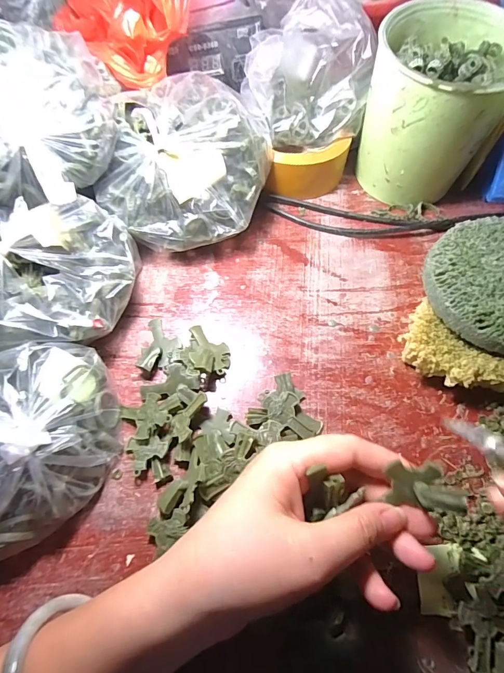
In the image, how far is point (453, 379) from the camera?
269 mm

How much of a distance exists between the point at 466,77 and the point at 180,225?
10.29 inches

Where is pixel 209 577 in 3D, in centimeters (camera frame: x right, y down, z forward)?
(-1.8, 10.2, 16.2)

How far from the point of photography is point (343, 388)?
0.955 feet

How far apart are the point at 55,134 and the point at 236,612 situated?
0.292 metres

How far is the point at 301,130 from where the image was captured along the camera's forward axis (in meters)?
0.330

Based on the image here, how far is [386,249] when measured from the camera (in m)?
0.346

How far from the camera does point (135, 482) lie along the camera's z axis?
26.2cm

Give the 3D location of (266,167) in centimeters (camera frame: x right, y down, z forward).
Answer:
(1.3, -14.4, 32.5)

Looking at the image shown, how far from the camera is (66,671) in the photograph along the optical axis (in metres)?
0.161

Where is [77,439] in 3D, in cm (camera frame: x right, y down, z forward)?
(-10.8, 6.4, 23.6)

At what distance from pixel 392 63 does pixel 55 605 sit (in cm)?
40.0

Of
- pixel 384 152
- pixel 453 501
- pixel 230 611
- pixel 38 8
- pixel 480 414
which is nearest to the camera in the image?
pixel 230 611

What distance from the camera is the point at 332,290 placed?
32.9 cm

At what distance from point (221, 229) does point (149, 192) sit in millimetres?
63

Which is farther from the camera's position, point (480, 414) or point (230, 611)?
point (480, 414)

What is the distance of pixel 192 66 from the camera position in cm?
36.2

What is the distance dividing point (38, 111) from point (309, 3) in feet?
0.833

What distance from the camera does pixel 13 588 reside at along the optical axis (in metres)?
0.236

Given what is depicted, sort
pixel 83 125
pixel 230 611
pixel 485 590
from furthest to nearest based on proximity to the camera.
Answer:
pixel 83 125, pixel 485 590, pixel 230 611

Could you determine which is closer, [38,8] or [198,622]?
[198,622]

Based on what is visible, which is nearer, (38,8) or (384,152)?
(384,152)

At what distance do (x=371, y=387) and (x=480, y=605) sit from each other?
0.473 ft
